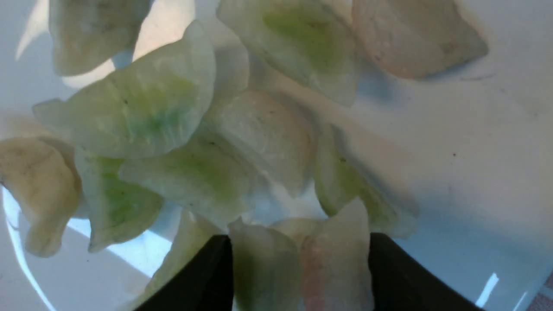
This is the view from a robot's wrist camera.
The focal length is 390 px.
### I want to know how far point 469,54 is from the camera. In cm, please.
Roughly 12.8 cm.

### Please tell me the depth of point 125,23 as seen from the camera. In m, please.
That's 0.137 m.

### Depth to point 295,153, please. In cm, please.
Roughly 13.9 cm from the viewpoint.

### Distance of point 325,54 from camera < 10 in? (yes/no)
yes

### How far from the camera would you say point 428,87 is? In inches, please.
That's 5.3 in.

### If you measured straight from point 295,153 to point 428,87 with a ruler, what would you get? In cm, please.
roughly 5.1 cm

